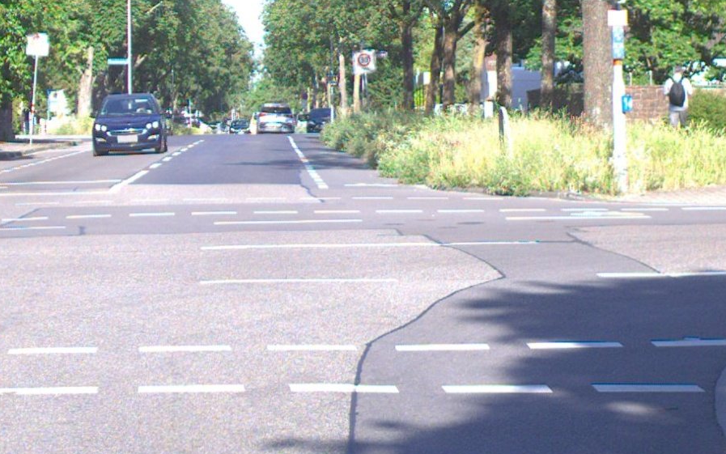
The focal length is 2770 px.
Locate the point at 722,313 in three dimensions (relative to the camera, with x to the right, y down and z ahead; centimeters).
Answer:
(221, 53, 1712)

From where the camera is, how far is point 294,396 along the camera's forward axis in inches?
511

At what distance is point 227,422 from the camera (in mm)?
11938

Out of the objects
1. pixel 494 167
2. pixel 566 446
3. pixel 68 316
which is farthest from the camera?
pixel 494 167

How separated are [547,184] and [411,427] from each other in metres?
23.4

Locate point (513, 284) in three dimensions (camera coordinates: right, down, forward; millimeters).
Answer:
(1072, 404, 19806)

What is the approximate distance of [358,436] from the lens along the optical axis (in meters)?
11.6

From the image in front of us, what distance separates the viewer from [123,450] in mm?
11203

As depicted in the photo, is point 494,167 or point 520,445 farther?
point 494,167

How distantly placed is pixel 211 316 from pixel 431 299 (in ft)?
5.93

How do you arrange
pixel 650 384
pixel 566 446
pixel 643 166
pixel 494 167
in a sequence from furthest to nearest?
1. pixel 494 167
2. pixel 643 166
3. pixel 650 384
4. pixel 566 446

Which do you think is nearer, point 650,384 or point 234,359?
point 650,384

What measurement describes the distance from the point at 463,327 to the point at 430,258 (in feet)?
20.6

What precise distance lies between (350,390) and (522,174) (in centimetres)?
2278

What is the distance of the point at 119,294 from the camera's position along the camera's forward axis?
1912 centimetres

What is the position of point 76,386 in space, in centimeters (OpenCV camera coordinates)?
(-140, 78, 1358)

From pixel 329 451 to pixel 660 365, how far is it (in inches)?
139

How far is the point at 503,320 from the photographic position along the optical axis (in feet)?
55.2

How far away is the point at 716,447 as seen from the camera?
11.5 meters

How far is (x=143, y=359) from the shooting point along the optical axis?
14.8 meters

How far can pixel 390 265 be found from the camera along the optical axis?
72.1 feet

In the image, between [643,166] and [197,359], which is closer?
[197,359]

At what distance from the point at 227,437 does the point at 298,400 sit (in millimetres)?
1232
